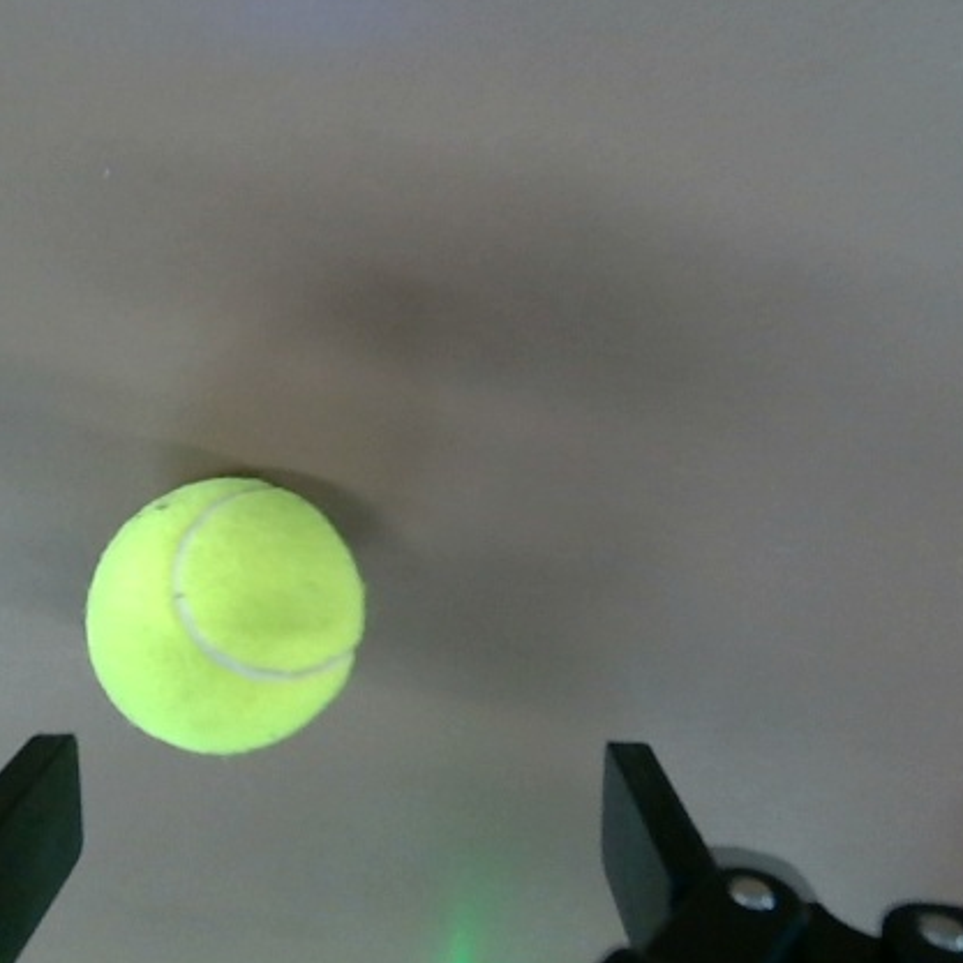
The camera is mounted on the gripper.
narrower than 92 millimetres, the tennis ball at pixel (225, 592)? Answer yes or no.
Yes.
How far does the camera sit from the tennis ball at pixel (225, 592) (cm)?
18 centimetres.
